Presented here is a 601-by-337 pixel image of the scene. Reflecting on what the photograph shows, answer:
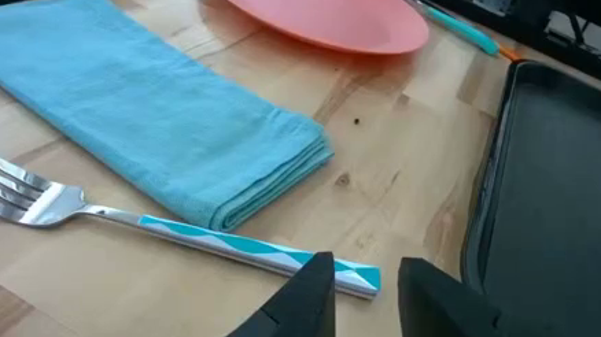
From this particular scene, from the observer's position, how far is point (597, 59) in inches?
18.57

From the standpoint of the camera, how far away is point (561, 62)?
1.589 feet

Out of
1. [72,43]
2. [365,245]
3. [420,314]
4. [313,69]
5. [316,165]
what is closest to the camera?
[420,314]

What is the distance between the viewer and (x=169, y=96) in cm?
25.8

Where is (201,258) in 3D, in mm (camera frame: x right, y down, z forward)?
(-41, 38, 187)

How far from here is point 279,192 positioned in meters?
0.22

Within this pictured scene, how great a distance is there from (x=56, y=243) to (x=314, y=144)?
0.437 feet

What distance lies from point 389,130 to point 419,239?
0.278ft

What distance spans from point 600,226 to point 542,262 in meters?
0.07

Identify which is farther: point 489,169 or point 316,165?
point 489,169

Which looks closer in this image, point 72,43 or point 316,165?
point 316,165

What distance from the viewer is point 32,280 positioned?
165 mm

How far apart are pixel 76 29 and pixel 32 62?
4.1cm

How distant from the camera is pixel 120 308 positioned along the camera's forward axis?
164 millimetres

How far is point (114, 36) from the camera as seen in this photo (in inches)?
11.28

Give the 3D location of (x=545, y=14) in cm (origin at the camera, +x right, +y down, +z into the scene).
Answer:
(28.8, -18.1, 51.4)

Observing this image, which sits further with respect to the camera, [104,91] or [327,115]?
[327,115]

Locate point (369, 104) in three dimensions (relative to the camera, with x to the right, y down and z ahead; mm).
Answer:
(46, -42, 297)

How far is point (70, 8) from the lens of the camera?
0.29 metres

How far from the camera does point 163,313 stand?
16.6 centimetres

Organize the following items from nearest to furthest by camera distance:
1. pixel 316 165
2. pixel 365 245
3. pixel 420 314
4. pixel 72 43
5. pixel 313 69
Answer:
pixel 420 314 → pixel 365 245 → pixel 316 165 → pixel 72 43 → pixel 313 69

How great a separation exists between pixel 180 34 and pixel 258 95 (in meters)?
0.07

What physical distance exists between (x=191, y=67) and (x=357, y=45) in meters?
0.13
